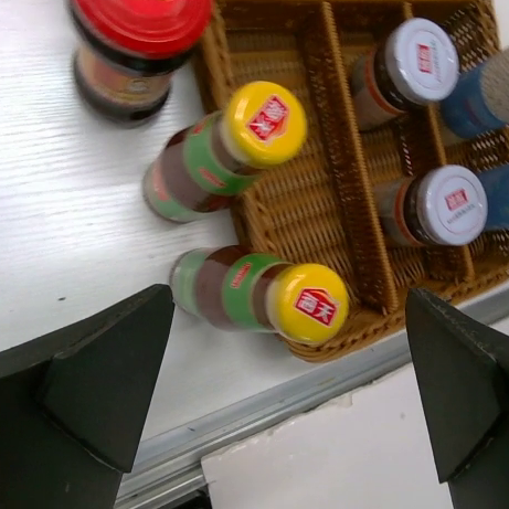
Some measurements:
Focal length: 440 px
Judging by the image, how wide do you think the white-lidded jar at (410, 72) is? No need to be exact. Reply in plain English.
The white-lidded jar at (410, 72) is approximately 2 inches in width.

How long is it, the white-lidded jar at (410, 72)? No need to be exact. Reply in plain English.
In the real world, the longest dimension of the white-lidded jar at (410, 72) is about 3 inches.

Which is closer to the camera if you compare the white-lidded jar at (410, 72) and the yellow-capped bottle at (213, 158)? Reply in plain English.
The nearer to the camera, of the white-lidded jar at (410, 72) and the yellow-capped bottle at (213, 158), is the yellow-capped bottle.

how far away is the brown wicker divided tray at (296, 36) from the camera in this shot
No need to be exact. Reply in plain English.
The camera's distance to the brown wicker divided tray at (296, 36) comes out to 15 inches.

